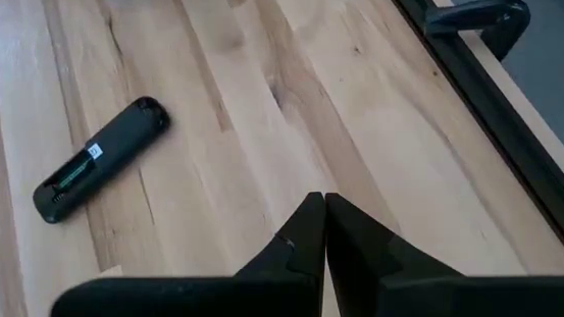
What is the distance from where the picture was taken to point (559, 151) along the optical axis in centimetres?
22.8

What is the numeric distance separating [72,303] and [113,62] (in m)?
0.358

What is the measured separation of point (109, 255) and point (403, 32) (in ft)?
1.052

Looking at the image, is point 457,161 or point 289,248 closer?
point 289,248

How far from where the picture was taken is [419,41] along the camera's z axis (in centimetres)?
28.5

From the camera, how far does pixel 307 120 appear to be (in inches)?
11.22

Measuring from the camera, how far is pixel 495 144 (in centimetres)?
24.9

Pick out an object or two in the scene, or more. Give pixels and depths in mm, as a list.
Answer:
- remote [99, 161]: 294 mm

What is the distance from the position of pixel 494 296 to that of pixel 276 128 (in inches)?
10.19

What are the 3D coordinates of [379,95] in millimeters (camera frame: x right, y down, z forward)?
(84, -54, 279)

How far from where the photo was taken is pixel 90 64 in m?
0.345

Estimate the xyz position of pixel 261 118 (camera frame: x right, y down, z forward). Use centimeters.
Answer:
(-1.8, -3.5, 29.3)

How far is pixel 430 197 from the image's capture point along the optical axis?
0.249 meters

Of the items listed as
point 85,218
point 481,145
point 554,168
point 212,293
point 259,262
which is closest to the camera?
point 212,293

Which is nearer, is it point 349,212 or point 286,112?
point 349,212

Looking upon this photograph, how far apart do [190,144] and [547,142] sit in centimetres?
28.3

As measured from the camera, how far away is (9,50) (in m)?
0.369

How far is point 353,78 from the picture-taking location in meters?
0.287
